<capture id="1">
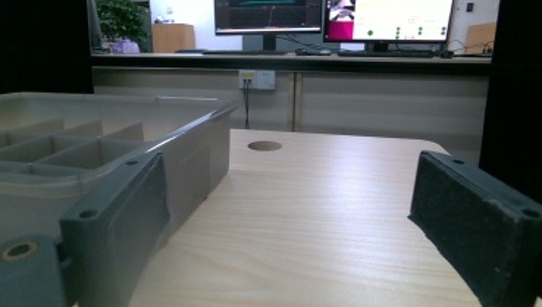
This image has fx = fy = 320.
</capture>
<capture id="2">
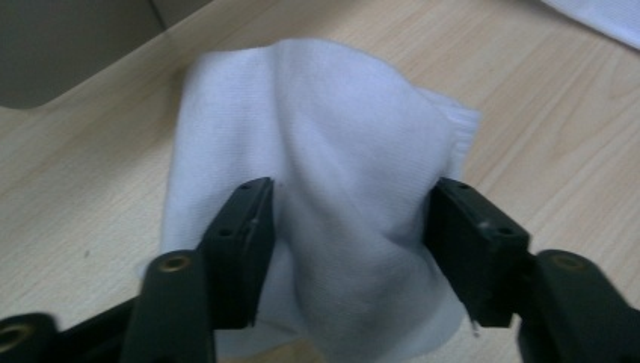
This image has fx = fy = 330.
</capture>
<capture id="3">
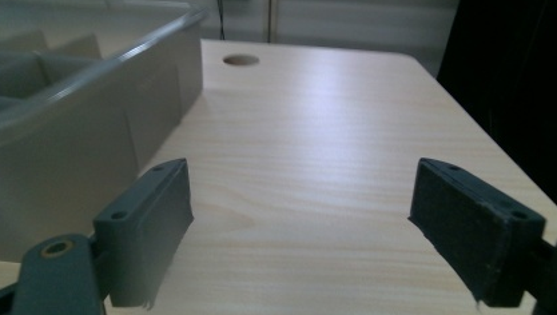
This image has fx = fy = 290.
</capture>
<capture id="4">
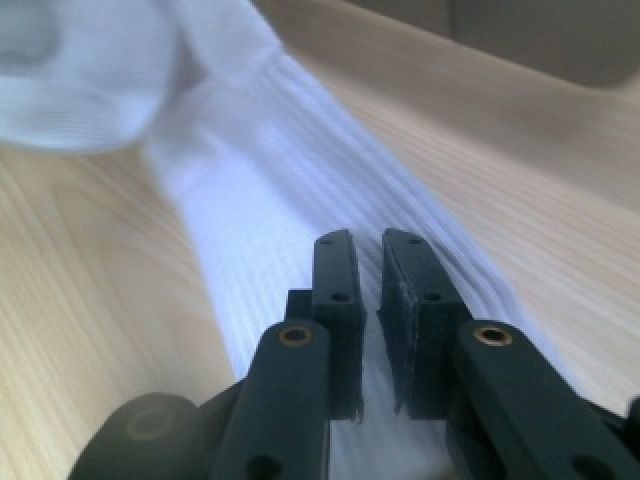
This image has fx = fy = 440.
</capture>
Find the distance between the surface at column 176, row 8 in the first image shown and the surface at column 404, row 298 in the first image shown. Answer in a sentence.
The real-world distance between the surface at column 176, row 8 in the first image shown and the surface at column 404, row 298 in the first image shown is approximately 3152 mm.

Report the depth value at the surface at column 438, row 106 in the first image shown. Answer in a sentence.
The surface at column 438, row 106 in the first image shown appears at a camera distance of 1168 mm.

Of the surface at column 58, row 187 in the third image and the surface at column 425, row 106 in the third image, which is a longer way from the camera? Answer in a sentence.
When the surface at column 58, row 187 in the third image and the surface at column 425, row 106 in the third image are compared by camera distance, the farther is the surface at column 425, row 106 in the third image.

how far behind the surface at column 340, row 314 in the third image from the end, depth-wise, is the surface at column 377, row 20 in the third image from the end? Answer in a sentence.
The distance from the camera to the surface at column 377, row 20 in the third image from the end minus the distance to the surface at column 340, row 314 in the third image from the end comes out to 41 mm.

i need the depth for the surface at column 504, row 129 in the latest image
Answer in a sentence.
The surface at column 504, row 129 in the latest image sits 127 mm from the camera.

